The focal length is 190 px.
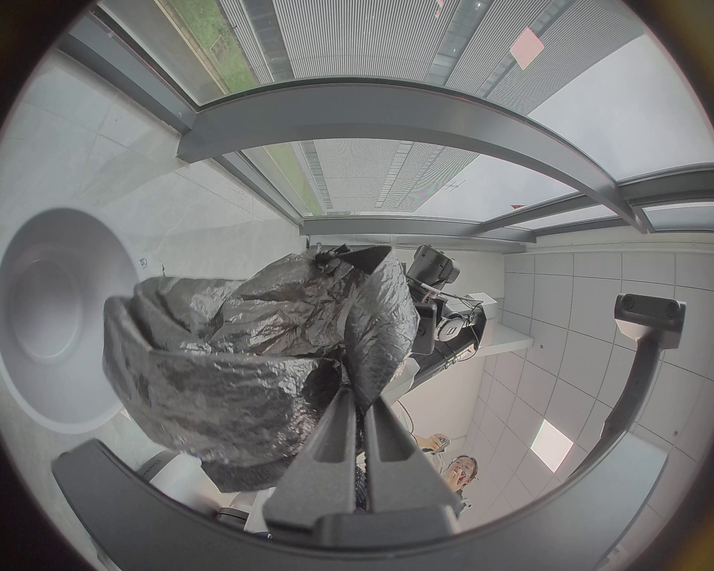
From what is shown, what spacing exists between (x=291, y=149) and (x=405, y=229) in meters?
1.385

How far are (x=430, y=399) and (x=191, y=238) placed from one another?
12.471 feet

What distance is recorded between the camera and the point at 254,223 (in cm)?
91.1

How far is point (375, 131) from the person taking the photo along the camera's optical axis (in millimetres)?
398

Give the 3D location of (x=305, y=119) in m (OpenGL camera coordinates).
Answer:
(-0.123, 0.399, -0.362)

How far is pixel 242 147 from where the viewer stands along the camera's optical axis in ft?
1.331

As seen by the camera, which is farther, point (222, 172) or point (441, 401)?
point (441, 401)

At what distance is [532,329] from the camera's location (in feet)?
6.655

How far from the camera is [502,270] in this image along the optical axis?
2.545 meters

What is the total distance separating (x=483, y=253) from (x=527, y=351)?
156.3 cm

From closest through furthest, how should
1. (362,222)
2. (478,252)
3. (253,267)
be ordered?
1. (253,267)
2. (362,222)
3. (478,252)

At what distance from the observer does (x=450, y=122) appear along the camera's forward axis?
37.7 cm

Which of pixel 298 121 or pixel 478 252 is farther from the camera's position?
pixel 478 252

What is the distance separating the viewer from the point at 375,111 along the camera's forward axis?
1.203 ft

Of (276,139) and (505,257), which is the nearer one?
(276,139)

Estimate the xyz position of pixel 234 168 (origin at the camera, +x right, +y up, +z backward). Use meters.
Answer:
(-0.491, 0.475, -0.618)

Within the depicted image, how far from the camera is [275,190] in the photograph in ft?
3.385

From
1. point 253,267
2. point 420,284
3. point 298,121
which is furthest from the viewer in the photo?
point 253,267

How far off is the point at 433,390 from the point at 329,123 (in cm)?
372.1

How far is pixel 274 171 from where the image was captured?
0.850 meters

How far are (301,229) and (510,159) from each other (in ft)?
5.669

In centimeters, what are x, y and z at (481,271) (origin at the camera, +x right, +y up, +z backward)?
(180.5, 20.9, -249.8)

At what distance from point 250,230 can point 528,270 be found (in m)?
3.109
